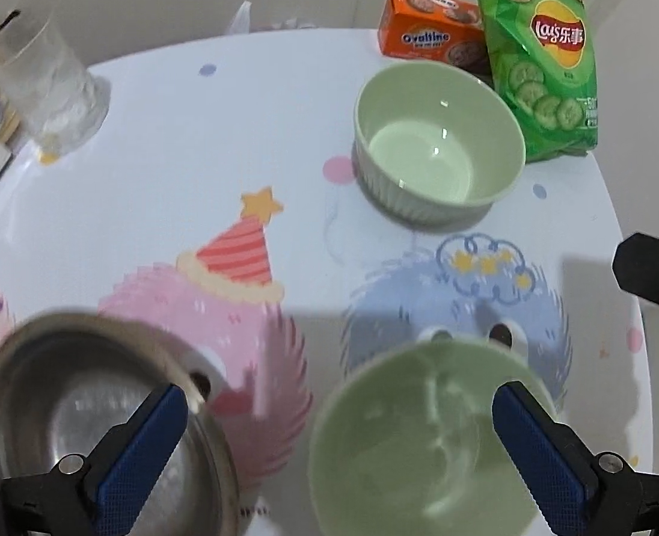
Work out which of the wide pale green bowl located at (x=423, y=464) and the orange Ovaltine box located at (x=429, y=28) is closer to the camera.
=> That would be the wide pale green bowl.
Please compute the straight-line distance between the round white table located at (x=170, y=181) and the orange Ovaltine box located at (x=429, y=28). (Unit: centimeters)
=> Roughly 24.8 cm.
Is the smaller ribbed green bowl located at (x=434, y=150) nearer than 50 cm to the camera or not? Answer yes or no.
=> yes
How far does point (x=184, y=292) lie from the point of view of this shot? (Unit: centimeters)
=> It's about 23.2 cm away.
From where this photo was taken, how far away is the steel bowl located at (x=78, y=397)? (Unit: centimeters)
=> 19.8 cm, roughly.
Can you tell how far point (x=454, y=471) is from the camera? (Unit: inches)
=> 7.0 in, roughly.
